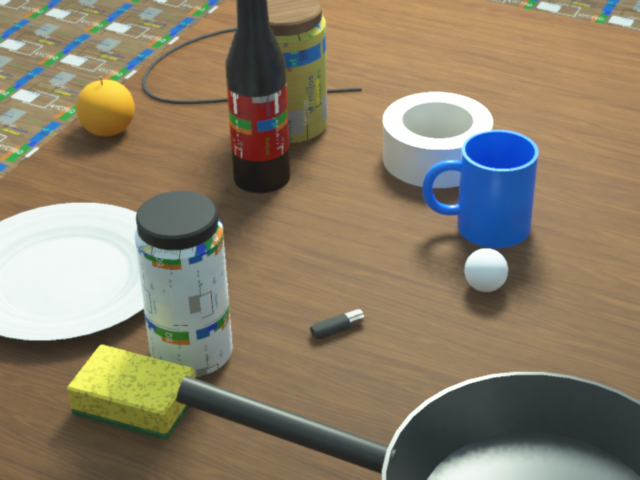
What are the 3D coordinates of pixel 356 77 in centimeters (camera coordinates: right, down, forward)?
(4.4, -19.4, 148.5)

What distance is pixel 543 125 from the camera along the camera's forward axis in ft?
4.558

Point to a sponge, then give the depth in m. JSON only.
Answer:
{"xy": [129, 392], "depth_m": 1.011}

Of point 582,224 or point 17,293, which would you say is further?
point 582,224

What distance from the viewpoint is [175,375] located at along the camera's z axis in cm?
102.7

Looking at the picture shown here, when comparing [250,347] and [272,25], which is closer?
[250,347]

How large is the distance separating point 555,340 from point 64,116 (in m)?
2.085

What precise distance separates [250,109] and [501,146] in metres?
0.251

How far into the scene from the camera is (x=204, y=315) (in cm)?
102.7

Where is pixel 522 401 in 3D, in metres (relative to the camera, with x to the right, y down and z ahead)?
(0.163, 0.130, 1.002)

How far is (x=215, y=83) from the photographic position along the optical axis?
1.480 metres

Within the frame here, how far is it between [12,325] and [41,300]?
0.049 meters

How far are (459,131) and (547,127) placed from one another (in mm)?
108

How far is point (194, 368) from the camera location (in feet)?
3.466

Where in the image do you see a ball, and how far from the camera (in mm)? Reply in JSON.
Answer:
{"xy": [486, 270], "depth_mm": 1130}

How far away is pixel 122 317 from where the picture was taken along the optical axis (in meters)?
1.113

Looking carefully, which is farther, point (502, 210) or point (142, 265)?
point (502, 210)

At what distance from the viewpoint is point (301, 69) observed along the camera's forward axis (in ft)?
4.294

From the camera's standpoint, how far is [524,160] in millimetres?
1214
